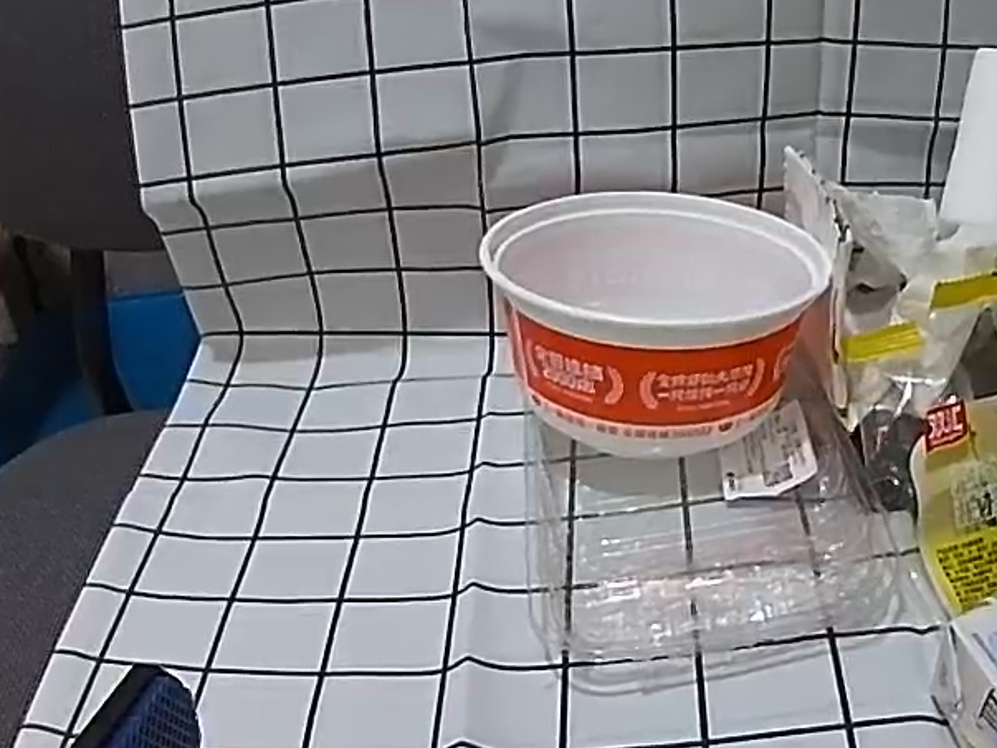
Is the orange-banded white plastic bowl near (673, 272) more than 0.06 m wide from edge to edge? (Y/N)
Y.

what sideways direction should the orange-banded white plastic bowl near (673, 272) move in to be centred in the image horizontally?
Left.

